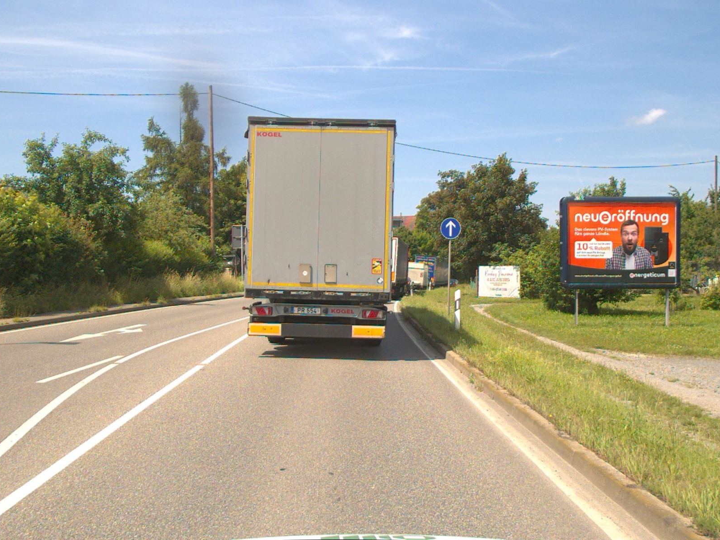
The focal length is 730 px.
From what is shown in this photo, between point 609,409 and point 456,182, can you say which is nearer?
point 609,409

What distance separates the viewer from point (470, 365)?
36.1 ft

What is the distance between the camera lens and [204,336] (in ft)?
52.9

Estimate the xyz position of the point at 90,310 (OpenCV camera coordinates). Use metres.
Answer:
(-7.85, 1.11, 20.96)

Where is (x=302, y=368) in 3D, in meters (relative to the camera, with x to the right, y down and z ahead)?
(-0.94, 1.54, 11.93)

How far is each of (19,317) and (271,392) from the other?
13.0m

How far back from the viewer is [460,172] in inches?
2178

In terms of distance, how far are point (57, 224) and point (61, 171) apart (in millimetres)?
4899

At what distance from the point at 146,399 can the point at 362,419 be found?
262 cm

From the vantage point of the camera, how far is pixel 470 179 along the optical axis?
161 ft

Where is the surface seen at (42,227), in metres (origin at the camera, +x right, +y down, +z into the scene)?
(-9.33, -1.20, 21.13)

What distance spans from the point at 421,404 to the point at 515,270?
112 ft

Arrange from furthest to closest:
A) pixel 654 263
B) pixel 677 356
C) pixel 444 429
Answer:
pixel 654 263
pixel 677 356
pixel 444 429

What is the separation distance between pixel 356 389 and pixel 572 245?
16203 millimetres

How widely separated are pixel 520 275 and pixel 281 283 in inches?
1216

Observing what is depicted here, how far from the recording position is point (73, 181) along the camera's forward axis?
86.7ft

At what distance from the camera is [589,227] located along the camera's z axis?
23744mm

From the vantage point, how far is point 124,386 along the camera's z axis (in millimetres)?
9270

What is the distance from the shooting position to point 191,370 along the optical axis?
10.9 m

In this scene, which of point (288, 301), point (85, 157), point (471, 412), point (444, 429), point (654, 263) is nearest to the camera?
point (444, 429)

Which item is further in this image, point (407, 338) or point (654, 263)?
point (654, 263)

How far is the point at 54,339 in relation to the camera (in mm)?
14643
